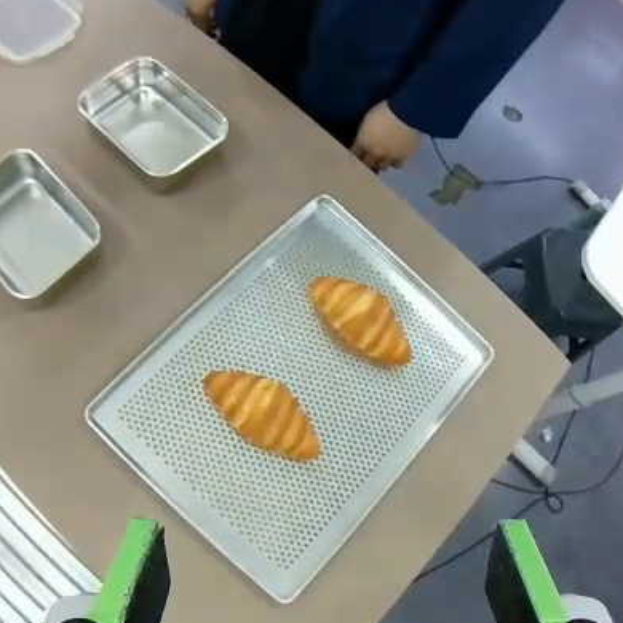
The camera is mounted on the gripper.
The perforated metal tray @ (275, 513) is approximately 40.8 cm in width.
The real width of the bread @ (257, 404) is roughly 7.0 cm.
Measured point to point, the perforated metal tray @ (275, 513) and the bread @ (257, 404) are 12.4 cm apart.
